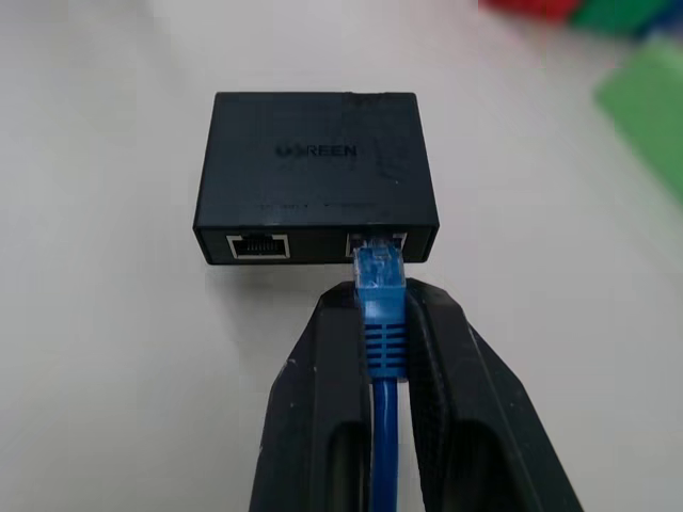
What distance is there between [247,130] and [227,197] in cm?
2.2

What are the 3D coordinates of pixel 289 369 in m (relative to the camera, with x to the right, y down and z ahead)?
(-0.007, 0.018, 0.067)

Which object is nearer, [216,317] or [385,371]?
[385,371]

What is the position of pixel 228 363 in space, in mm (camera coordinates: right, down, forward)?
(-30, 30, 116)

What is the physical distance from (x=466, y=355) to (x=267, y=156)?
6.6cm

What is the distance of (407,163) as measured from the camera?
104mm

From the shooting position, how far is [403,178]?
101mm

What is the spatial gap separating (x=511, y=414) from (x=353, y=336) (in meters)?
0.026

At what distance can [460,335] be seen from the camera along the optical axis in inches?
2.75

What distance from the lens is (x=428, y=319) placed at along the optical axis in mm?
74

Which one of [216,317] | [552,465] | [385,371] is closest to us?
[552,465]

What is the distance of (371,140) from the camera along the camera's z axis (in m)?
0.107

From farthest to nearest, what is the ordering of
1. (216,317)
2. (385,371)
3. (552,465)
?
(216,317) > (385,371) > (552,465)

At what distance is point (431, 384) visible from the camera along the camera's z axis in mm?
65

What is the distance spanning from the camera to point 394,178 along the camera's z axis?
0.101 metres

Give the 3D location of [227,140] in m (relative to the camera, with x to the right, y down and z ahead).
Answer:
(-0.027, -0.029, 0.104)

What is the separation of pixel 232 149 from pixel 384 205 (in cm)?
4.0

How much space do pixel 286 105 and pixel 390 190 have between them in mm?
38

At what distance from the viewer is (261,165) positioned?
0.101 m

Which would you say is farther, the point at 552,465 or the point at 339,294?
the point at 339,294

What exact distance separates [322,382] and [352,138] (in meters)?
0.067

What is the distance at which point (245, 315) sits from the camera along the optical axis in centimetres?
12.4
